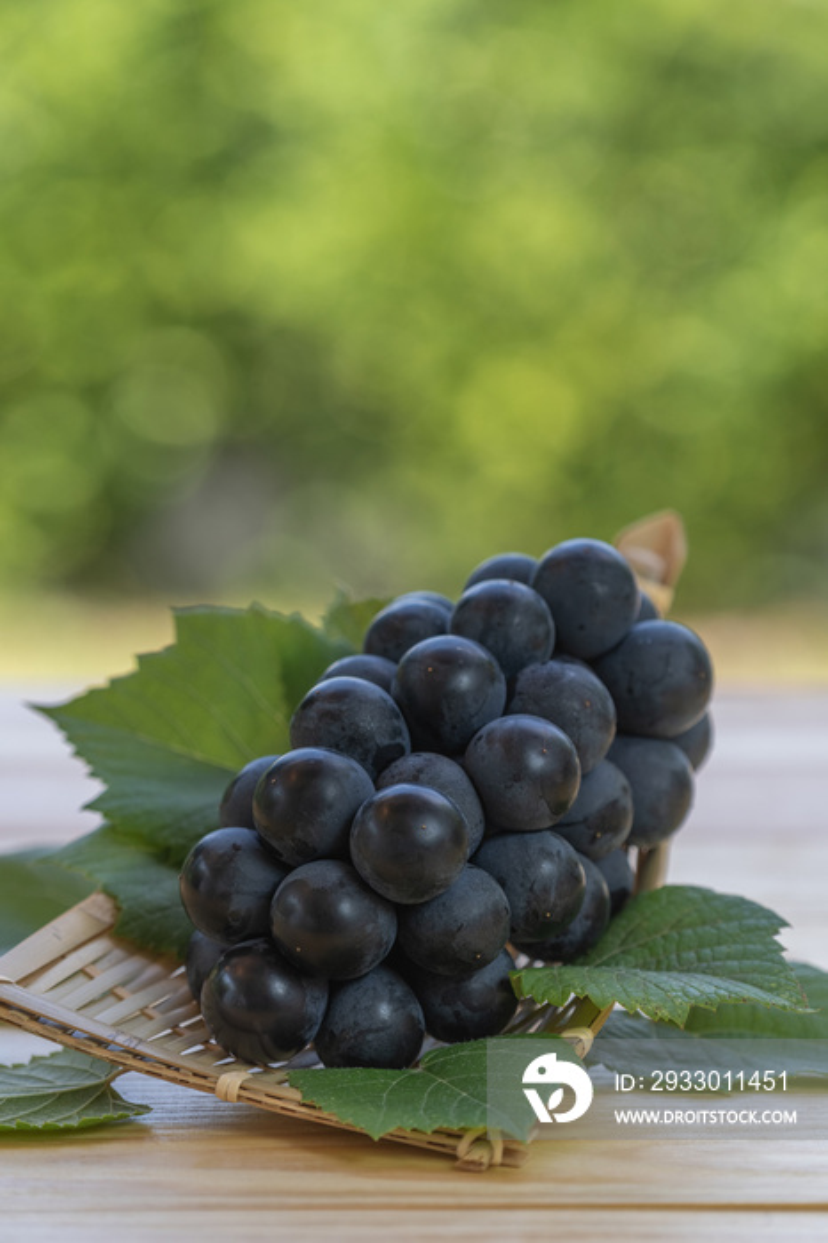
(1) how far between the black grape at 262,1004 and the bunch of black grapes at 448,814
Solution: About 53 millimetres.
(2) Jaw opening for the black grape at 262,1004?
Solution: About 24 millimetres.
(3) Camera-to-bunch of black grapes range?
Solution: About 412 millimetres.
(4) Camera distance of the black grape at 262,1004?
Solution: About 414 millimetres.
